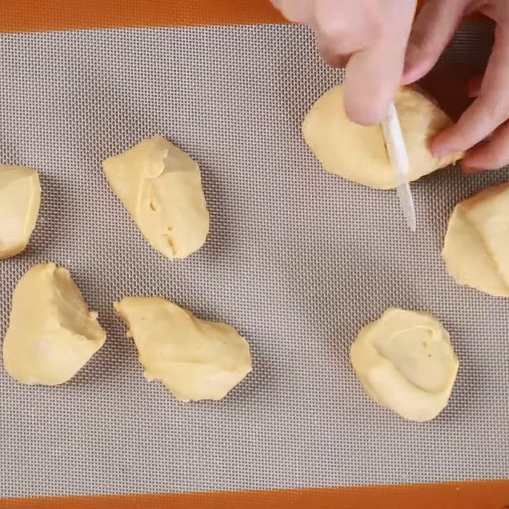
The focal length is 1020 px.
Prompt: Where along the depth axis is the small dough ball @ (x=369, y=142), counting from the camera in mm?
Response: I'd estimate 400 mm.

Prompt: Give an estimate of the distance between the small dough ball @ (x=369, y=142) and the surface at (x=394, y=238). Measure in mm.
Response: approx 46 mm

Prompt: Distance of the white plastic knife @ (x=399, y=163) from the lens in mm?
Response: 394 mm from the camera.

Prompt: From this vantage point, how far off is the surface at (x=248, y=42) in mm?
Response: Maybe 424 mm.

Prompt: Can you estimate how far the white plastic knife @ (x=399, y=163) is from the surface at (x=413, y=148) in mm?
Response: Best guess: 10 mm.

